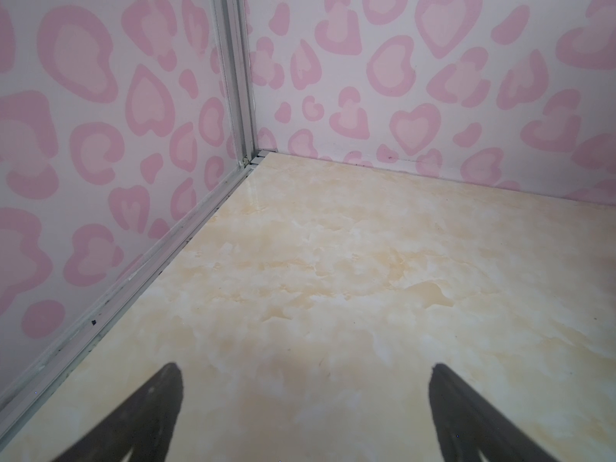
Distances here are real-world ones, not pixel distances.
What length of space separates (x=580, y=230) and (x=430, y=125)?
225 mm

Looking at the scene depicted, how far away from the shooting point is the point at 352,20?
0.359m

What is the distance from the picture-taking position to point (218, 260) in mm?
279

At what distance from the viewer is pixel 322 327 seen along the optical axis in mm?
225

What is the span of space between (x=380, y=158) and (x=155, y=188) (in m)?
0.356

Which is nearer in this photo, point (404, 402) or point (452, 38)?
point (404, 402)

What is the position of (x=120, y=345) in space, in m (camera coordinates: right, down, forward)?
(-0.155, 0.088, 0.209)

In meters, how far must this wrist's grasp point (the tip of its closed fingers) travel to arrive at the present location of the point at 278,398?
0.111

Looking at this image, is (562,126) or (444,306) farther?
(562,126)

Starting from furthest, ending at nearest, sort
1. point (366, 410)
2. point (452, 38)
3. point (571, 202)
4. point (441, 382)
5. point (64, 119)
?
point (571, 202) > point (452, 38) > point (64, 119) > point (366, 410) > point (441, 382)

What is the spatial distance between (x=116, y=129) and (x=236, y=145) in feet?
0.750

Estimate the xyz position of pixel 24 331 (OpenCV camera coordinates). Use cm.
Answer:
(-25.8, 8.5, 22.8)

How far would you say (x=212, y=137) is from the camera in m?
0.428

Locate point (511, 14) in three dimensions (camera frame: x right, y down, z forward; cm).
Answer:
(24.3, -24.1, 31.3)

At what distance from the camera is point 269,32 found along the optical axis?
39.5cm

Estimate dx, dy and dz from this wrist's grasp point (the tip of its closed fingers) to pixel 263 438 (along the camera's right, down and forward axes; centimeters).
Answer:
(-2.6, 7.6, 7.4)

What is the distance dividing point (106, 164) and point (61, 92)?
0.069 metres

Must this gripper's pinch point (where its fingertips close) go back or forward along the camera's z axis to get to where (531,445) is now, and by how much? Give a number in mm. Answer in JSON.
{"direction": "back", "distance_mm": 34}

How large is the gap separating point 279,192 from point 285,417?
10.38 inches

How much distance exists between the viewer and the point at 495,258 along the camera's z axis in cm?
28.7

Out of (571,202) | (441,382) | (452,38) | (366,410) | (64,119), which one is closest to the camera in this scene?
(441,382)

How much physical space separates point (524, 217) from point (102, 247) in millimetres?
516

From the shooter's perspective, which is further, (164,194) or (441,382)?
(164,194)

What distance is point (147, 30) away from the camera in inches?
11.31

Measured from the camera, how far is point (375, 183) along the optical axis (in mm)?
394

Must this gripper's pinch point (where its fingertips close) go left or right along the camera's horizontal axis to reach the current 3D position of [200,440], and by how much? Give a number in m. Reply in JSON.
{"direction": "left", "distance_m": 0.067}

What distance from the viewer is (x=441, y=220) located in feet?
1.094
